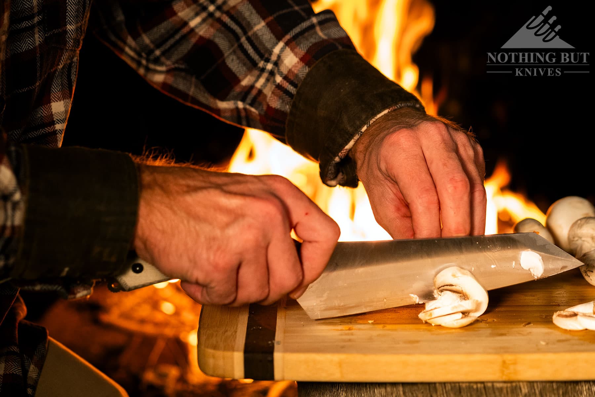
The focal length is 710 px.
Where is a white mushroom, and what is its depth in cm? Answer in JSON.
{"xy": [455, 299], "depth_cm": 45.6}
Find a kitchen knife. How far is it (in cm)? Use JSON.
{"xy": [401, 272], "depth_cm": 47.3}
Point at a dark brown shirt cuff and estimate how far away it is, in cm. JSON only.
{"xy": [340, 111], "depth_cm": 56.6}
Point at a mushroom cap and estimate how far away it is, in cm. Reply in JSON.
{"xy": [463, 287], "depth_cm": 46.2}
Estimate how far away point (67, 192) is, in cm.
37.9
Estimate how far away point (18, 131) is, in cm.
49.7
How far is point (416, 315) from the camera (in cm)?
47.3
